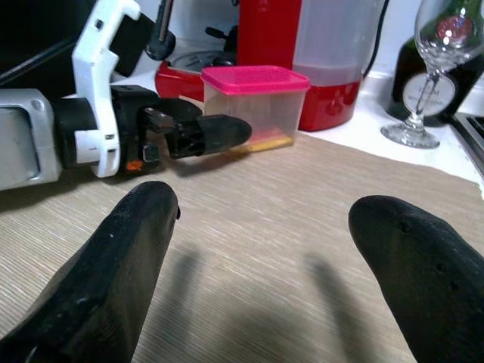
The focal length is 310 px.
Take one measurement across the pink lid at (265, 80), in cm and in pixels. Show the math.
Actual size ≈ 9.7 cm
Endpoints: (203, 80), (308, 80)
Apparent size = 308 - 203 = 105 px
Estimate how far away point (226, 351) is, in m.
0.13
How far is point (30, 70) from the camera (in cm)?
46.6
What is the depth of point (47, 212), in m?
0.19
